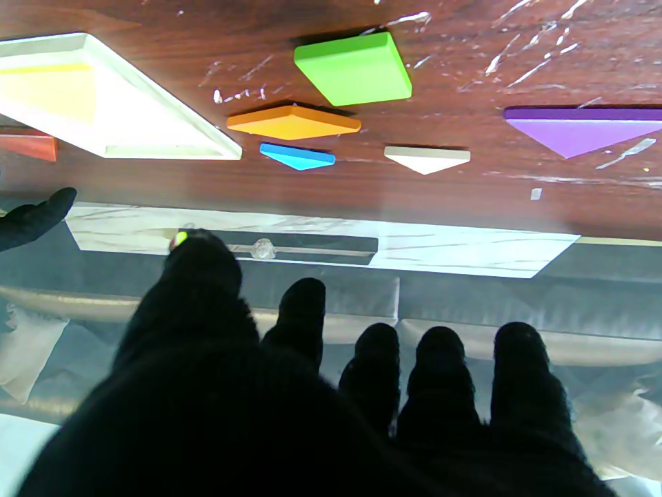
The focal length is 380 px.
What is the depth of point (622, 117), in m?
0.217
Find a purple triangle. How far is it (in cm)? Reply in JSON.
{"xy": [574, 130], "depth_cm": 23.5}
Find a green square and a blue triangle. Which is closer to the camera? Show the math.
Green square: pixel (354, 67), depth ≈ 18.6 cm
Blue triangle: pixel (301, 159), depth ≈ 33.0 cm
Comparison: 18.6 < 33.0
Closer: green square
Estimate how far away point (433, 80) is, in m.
0.207
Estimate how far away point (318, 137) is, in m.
0.300
